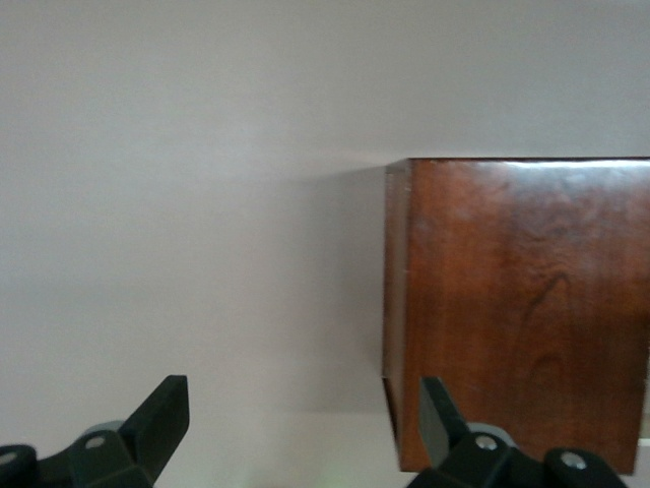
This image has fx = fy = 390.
The spot at pixel (105, 293) sits 25 in from the camera.
The spot at pixel (445, 427) lies at roughly 5 in from the camera.
From the viewpoint, the spot at pixel (163, 133) is farther than the spot at pixel (525, 413) by approximately 7 in.
With the spot at pixel (575, 246) set to zero depth, the spot at pixel (356, 47) sits at 7 in.
